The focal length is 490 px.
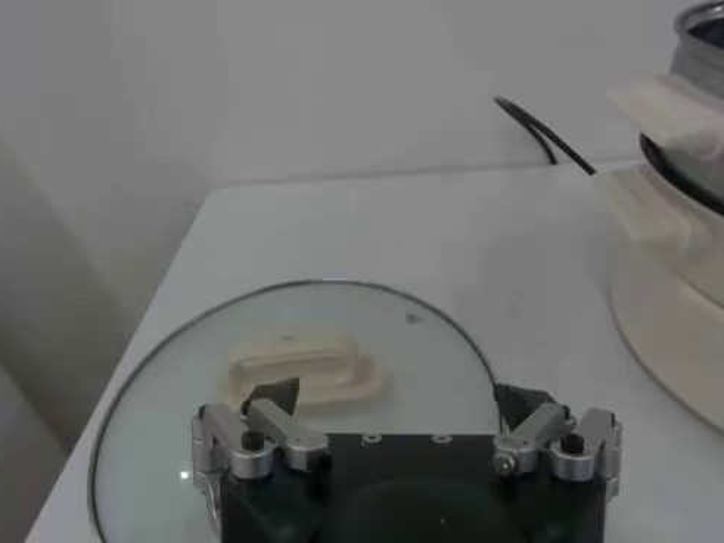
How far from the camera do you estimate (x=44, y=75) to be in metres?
0.54

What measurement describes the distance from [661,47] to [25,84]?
71.6 centimetres

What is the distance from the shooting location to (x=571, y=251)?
479mm

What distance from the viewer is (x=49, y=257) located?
66.2 centimetres

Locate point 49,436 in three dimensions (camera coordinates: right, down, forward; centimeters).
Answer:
(-43.9, 23.1, 68.1)

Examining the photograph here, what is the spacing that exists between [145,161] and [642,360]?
0.57 m

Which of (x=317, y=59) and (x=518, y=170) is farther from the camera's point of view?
(x=518, y=170)

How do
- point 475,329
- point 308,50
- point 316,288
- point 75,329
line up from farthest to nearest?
point 75,329 → point 308,50 → point 316,288 → point 475,329

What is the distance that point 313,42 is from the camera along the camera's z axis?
0.54 meters

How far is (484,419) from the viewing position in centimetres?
32.2

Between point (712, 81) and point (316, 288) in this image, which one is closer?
point (712, 81)

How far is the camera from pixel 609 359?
0.36 metres

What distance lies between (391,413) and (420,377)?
3.8 cm

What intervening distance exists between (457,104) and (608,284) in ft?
0.91

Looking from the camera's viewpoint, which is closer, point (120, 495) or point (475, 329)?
point (120, 495)

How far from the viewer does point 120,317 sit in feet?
2.36

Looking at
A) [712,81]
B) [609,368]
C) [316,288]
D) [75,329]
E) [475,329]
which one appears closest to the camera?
[712,81]

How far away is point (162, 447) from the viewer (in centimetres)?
32.5

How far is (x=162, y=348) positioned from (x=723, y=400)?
0.40 m

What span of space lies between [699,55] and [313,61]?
39.0cm

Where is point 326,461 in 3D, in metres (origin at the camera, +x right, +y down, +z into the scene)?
(-0.011, 0.058, 0.147)

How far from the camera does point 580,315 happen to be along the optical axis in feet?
1.33

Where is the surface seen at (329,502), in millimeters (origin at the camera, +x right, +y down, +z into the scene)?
(-9, 62, 129)
